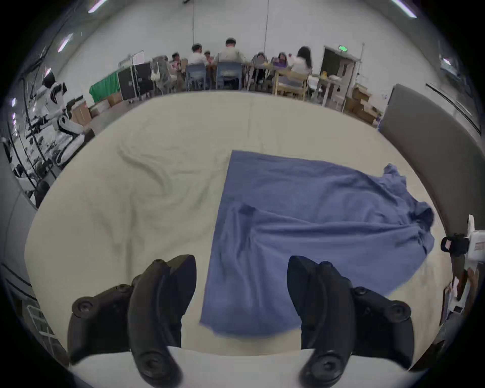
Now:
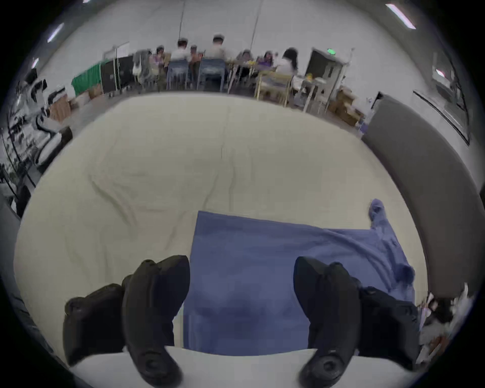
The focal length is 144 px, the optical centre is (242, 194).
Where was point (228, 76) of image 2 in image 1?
[245, 80]
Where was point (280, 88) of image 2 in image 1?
[297, 87]
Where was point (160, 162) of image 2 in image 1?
[192, 138]
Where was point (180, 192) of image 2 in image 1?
[213, 158]
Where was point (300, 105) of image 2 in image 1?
[319, 101]
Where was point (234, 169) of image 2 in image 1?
[261, 143]
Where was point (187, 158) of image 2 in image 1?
[217, 135]
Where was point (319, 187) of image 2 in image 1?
[340, 161]
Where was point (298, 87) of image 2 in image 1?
[315, 87]
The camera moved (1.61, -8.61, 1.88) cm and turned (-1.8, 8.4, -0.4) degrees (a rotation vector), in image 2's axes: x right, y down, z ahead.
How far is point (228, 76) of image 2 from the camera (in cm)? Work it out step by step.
Match in image 1: (245, 80)
Lens distortion: too large to triangulate
Depth by eye: about 235.4 cm
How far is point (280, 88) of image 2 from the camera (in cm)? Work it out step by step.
Match in image 1: (297, 87)
Lens distortion: too large to triangulate
Depth by eye: about 193.2 cm
